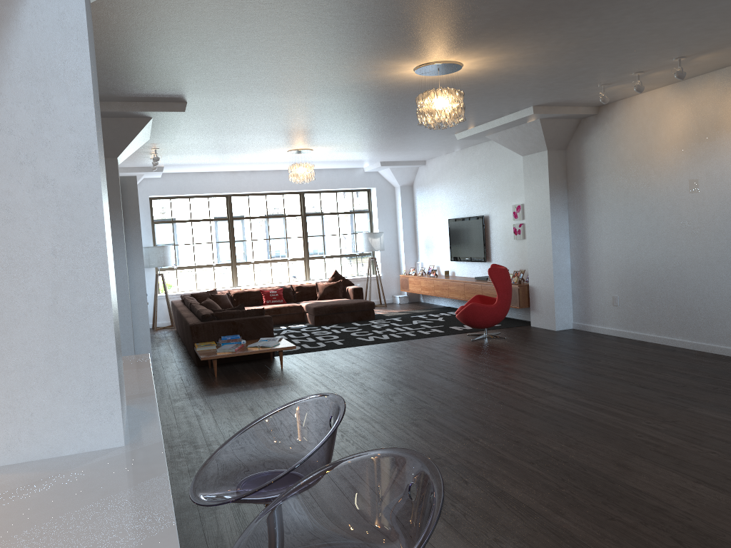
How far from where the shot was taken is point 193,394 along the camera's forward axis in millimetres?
6542

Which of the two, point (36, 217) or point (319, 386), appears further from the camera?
point (319, 386)

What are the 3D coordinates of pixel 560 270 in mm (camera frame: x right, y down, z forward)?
(2765, -45, 8966)

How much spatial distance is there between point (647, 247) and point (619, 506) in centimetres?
501

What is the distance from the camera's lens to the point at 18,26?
199cm

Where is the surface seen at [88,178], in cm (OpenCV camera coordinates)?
(-90, -31, 207)

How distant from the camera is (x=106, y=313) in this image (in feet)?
6.90

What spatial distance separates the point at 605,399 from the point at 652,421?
0.67m

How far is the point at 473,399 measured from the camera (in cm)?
563

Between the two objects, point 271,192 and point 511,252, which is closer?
point 511,252

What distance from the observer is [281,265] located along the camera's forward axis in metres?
13.6

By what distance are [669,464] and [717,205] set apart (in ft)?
12.7

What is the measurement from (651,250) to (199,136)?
19.5ft

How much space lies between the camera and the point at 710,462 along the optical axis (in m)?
3.86

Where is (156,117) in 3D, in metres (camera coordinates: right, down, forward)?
(-2.20, -1.65, 6.66)

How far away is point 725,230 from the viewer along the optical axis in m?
6.62

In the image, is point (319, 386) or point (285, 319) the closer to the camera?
point (319, 386)

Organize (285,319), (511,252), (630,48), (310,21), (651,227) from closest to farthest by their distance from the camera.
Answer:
(310,21), (630,48), (651,227), (511,252), (285,319)

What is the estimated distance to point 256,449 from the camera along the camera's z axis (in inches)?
83.1

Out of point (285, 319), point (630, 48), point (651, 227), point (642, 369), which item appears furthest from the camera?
point (285, 319)

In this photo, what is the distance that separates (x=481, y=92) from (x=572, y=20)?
2270 millimetres

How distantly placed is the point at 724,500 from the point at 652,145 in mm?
5143

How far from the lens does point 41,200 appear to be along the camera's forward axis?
6.64ft
